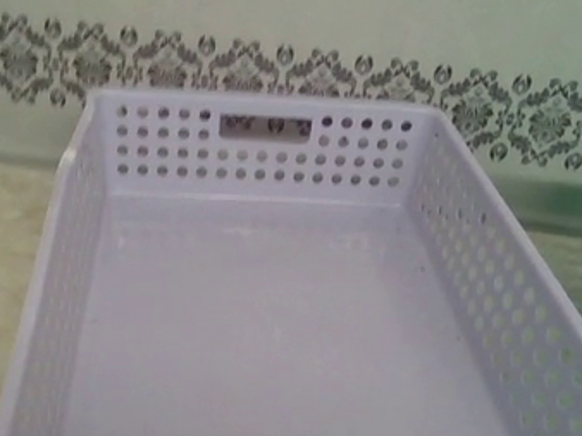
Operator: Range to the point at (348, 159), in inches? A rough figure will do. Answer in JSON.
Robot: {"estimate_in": 21}
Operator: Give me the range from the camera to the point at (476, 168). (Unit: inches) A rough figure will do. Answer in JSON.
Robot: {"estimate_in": 18}
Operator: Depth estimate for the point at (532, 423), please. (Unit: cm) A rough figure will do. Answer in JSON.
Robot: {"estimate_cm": 34}
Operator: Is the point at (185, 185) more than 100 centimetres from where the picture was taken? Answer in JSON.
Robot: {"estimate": false}
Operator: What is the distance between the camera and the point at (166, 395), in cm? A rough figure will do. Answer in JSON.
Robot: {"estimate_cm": 35}
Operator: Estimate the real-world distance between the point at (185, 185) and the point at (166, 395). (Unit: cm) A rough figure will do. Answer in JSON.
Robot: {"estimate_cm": 20}
